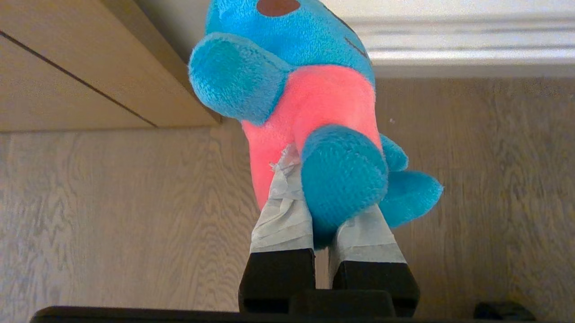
<question>Any idea how far the spot at (45, 298) is from the spot at (121, 103)? I need it in mm. No need to be exact.</question>
<answer>492 millimetres</answer>
<question>From this vantage point, how far off is the spot at (61, 92)? I need it in mm. No need to be exact.</question>
<answer>493 millimetres</answer>
<question>how far away is the spot at (495, 293) from the spot at (61, 92)
I need it in mm. No need to be exact.</question>
<answer>894 millimetres</answer>
<question>Quick one: depth of the spot at (492, 112)? I need it in mm. No need to be exact.</question>
<answer>650 millimetres</answer>
<question>Give me the range from the camera to the spot at (121, 103). I need it in mm. No need to be exact.</question>
<answer>540 millimetres</answer>
<question>Tell me how far into the scene the spot at (381, 111) sits, measured from the camera. I need it in mm. No need to be exact.</question>
<answer>666 millimetres</answer>
<question>1000 millimetres: is the spot at (45, 298) farther than that from the camera?</question>
<answer>no</answer>
